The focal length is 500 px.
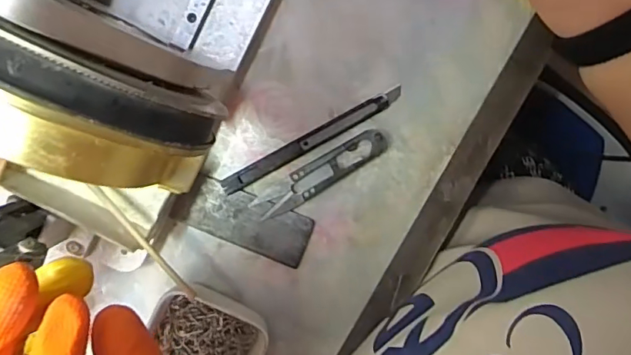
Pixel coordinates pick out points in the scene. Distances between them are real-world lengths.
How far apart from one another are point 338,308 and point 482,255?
0.120 meters

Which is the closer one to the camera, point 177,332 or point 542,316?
point 542,316

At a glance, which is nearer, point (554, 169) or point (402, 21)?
point (402, 21)

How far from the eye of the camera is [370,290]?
0.367m

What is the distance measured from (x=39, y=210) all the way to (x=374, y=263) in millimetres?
220

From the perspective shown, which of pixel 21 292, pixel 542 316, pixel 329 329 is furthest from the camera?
pixel 329 329

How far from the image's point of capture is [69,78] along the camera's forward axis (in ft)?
0.480

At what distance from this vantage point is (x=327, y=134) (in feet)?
1.129

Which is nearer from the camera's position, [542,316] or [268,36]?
[542,316]

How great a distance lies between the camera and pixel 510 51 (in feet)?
1.115

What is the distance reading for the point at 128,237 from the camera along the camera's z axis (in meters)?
0.307

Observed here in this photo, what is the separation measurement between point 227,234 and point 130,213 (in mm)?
67

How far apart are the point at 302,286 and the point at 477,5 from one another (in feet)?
0.751

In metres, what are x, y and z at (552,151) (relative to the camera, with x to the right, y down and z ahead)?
(0.248, -0.027, 0.526)

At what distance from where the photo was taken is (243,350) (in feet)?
1.185

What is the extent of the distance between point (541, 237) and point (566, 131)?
11.18 inches

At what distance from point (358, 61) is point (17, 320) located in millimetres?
255

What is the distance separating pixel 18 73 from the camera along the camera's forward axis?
5.66 inches

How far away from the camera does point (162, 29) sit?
1.045ft

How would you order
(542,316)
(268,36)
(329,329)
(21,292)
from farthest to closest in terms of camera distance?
(329,329) → (268,36) → (542,316) → (21,292)

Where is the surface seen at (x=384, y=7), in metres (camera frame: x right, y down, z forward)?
(0.046, -0.114, 0.337)

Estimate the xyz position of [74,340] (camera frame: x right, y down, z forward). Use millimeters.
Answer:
(-74, 50, 155)

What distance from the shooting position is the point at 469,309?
25.9cm
